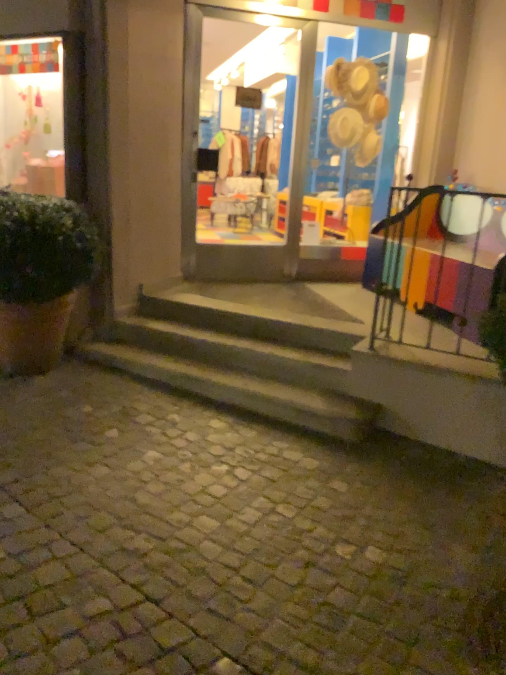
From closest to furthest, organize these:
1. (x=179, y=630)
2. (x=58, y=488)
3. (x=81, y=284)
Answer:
1. (x=179, y=630)
2. (x=58, y=488)
3. (x=81, y=284)

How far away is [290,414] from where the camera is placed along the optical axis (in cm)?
301

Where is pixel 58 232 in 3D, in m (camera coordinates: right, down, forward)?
(-1.05, -0.53, 3.06)

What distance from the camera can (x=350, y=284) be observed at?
489cm

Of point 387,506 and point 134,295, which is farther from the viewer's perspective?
point 134,295

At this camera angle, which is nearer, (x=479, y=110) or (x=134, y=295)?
(x=134, y=295)

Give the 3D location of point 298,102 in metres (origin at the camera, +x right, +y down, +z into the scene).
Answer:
(0.37, -1.86, 4.62)

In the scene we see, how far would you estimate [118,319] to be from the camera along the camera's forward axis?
3922 millimetres

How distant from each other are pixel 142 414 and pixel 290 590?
4.58ft

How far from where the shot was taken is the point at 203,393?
3.24 metres

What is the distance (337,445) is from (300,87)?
313 cm

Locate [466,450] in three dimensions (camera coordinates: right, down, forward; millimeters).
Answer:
(1088, 612, 2863)

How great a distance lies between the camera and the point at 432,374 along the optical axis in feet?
9.43

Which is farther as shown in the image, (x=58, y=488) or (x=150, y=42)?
(x=150, y=42)

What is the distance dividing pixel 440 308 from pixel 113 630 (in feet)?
8.17

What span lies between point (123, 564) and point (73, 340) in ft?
6.85

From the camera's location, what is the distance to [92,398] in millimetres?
3115

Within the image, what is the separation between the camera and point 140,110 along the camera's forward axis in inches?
147

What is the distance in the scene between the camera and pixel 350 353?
3.16 metres

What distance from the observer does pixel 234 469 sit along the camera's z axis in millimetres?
2566

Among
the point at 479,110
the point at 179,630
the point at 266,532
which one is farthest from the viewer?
the point at 479,110

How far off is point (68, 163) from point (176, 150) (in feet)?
2.84

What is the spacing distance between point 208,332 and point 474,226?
207cm
